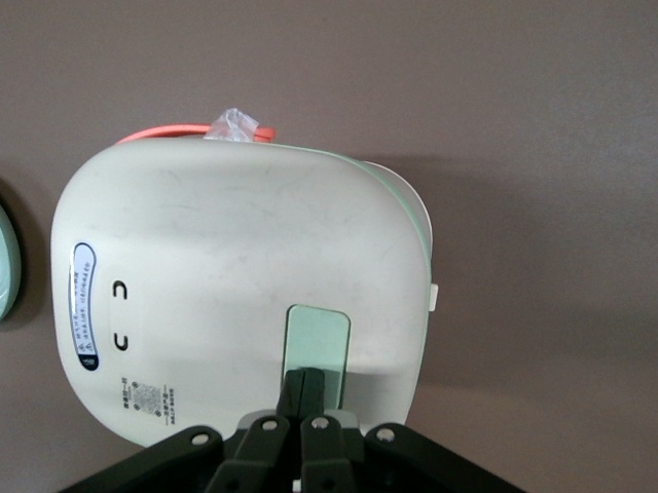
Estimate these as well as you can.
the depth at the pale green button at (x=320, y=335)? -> Around 5.9 in.
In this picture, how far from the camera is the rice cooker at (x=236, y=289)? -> Around 6.1 in.
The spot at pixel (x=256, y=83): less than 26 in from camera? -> Yes.
